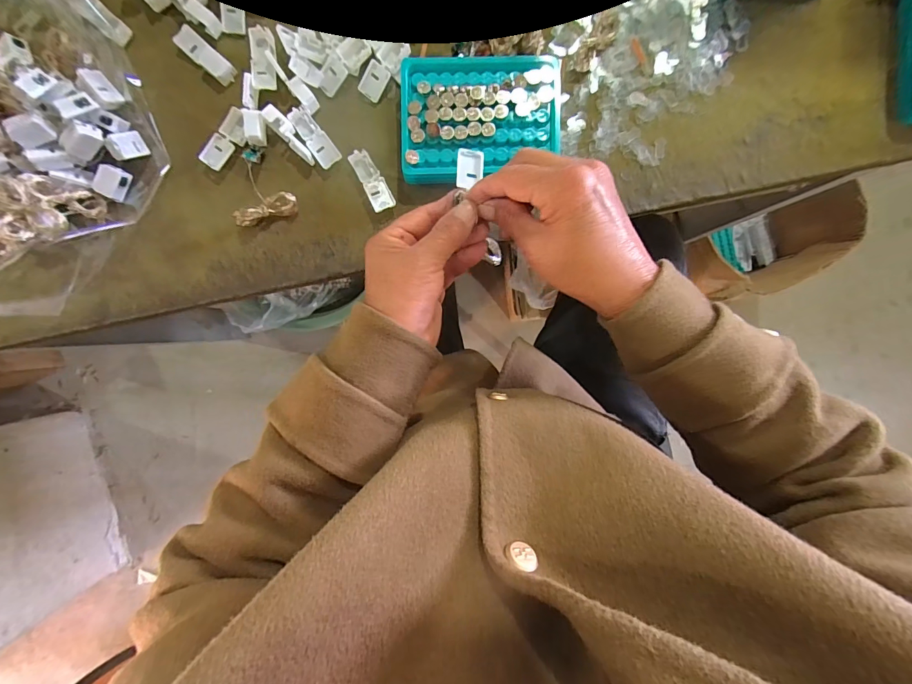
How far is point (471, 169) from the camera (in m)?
0.282
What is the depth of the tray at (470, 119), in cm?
32.6
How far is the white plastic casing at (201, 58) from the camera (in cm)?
33.3
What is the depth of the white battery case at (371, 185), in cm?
33.7
